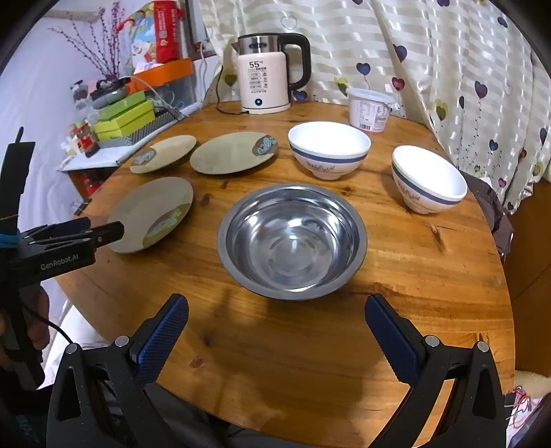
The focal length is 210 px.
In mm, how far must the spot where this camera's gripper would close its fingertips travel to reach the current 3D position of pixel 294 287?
57

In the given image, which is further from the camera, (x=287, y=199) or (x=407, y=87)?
(x=407, y=87)

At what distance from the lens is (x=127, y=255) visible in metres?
0.223

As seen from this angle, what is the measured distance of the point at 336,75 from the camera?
524mm

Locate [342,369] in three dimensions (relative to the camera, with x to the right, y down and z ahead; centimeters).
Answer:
(5.2, 10.5, 13.4)

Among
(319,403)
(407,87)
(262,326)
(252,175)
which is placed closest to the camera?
(319,403)

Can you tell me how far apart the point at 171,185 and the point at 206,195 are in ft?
0.220

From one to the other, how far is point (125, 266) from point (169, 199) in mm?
117

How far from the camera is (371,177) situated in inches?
11.35

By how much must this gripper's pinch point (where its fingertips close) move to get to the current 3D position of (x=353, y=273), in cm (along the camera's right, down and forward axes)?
(5.7, -0.8, 1.7)

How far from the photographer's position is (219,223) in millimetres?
246

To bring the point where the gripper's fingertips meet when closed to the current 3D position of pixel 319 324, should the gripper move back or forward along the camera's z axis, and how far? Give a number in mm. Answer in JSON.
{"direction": "forward", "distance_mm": 33}

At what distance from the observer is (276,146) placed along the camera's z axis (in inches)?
12.70

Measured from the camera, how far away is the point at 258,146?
13.61 inches

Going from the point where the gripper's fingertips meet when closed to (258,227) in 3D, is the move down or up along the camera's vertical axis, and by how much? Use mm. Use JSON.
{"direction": "up", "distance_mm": 43}

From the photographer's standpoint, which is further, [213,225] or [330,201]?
[213,225]

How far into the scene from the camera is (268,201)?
0.217 m

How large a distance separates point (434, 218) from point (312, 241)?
18.1 cm

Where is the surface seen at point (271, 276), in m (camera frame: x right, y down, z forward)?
(-0.004, 0.039, 0.191)

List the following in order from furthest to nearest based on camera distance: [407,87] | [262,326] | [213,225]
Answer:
[407,87] → [213,225] → [262,326]

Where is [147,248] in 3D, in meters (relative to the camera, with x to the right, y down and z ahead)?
(-0.158, 0.018, 0.228)

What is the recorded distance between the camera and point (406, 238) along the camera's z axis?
211 mm

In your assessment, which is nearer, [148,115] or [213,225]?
[213,225]

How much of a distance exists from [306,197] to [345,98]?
0.567 meters

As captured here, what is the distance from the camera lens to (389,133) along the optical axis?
16.25 inches

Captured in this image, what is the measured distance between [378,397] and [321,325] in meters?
0.081

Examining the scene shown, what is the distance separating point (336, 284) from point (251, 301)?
7.9 centimetres
